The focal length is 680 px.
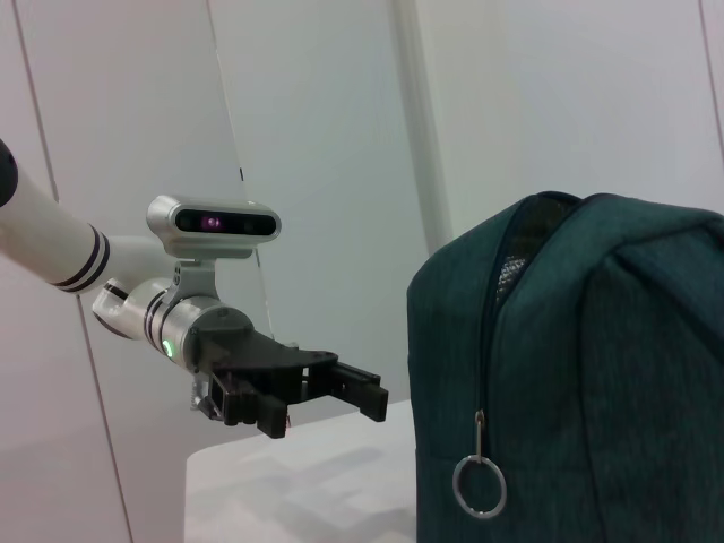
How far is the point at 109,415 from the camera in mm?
1378

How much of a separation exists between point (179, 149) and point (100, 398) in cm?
52.6

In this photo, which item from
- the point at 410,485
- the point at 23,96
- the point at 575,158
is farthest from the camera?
the point at 23,96

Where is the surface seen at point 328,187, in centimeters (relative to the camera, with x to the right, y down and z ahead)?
(-8.5, -18.0, 141.9)

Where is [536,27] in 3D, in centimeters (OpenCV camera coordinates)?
(22.2, -32.8, 91.8)

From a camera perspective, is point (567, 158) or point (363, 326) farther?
point (363, 326)

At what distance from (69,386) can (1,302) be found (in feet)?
0.685

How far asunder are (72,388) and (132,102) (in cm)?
58.4

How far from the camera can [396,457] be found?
0.616 m

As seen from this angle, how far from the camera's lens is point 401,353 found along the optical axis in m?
1.452

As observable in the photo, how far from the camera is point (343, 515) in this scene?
517 millimetres

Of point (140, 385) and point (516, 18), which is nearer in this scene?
point (516, 18)

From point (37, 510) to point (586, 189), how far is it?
1.190 m

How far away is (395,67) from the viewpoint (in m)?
1.395

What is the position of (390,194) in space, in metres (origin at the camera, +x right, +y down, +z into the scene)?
(0.044, -0.166, 1.418)

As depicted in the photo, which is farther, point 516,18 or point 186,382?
point 186,382

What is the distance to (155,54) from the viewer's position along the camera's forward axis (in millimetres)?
1383

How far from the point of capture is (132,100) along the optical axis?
4.556 feet

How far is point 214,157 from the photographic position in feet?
4.638

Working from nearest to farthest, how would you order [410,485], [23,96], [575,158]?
[410,485], [575,158], [23,96]

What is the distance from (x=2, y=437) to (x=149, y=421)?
0.903 feet

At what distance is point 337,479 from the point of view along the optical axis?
593 millimetres

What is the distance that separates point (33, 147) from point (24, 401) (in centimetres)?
50.0
